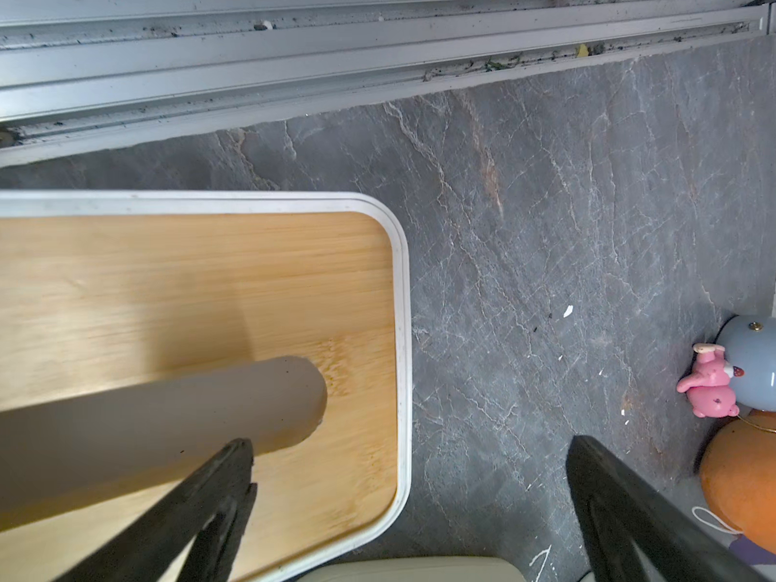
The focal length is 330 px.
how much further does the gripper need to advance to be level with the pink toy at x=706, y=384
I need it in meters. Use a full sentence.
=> Measured along the approach axis, the fingertips are short of the pink toy at x=706, y=384 by 0.174 m.
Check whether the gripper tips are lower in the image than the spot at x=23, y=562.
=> No.
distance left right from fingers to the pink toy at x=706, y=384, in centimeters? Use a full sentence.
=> The off-center distance of the pink toy at x=706, y=384 from the gripper centerline is 28.3 cm to the right.
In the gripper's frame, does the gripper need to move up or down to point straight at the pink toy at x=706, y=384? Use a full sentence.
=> In the gripper's own frame, pointing straight at the pink toy at x=706, y=384 requires the gripper to move down.
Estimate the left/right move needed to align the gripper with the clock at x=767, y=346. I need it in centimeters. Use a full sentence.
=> To line the gripper up with the clock at x=767, y=346, it needs to move 33.6 cm to the right.
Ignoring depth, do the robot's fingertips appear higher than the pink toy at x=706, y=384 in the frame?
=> No.
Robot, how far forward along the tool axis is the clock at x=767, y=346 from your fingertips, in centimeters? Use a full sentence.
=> Moving straight along its axis, the tool tip reaches the level of the clock at x=767, y=346 after 18.5 cm.
